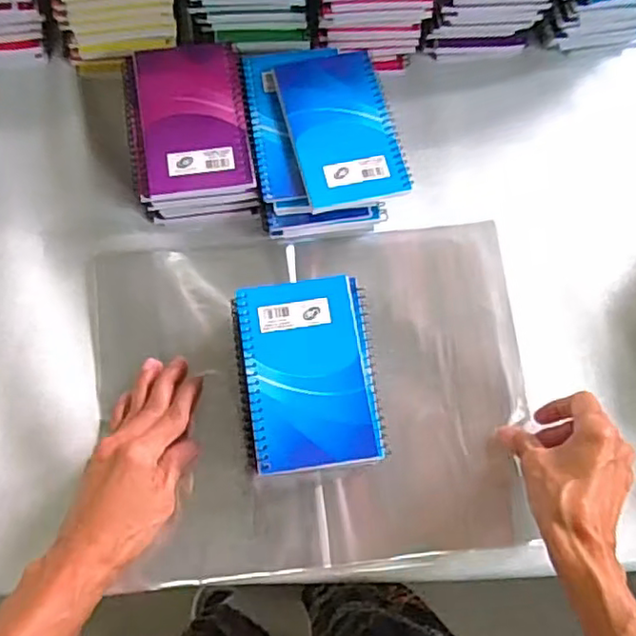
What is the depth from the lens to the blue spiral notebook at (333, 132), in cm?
51.7
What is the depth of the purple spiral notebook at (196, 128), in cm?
51.7
